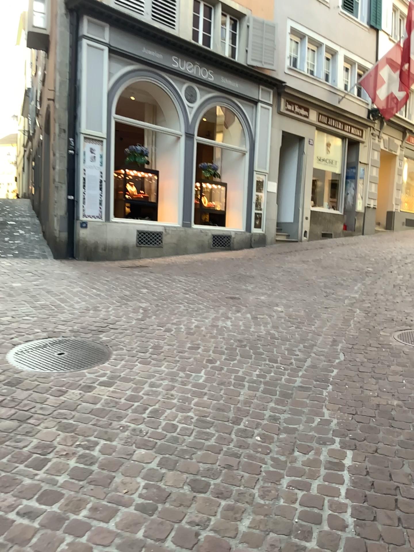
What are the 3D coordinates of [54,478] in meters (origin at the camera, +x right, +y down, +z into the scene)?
(-0.65, 0.89, 1.96)

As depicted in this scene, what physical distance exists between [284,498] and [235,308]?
3.07 metres

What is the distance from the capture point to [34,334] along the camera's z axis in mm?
3725

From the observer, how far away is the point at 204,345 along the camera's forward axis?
3.78 m

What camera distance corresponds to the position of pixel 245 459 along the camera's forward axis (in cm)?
222

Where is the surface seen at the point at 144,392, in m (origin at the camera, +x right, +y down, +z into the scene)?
(-0.38, 0.76, 2.84)

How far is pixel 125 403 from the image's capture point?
2.68 meters

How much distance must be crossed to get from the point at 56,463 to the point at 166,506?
22.2 inches

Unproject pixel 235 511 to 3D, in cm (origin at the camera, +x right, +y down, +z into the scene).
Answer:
(12, 97, 186)

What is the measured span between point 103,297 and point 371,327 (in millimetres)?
2762

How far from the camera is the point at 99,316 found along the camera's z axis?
429cm

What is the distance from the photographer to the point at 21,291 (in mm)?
4879

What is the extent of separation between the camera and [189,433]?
2.41 m

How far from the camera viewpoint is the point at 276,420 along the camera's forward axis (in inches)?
103

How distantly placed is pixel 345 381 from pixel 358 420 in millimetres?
573

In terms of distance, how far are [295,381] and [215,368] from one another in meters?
0.57

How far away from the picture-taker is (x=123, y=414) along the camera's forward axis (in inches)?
101

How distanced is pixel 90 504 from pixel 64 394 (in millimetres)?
998
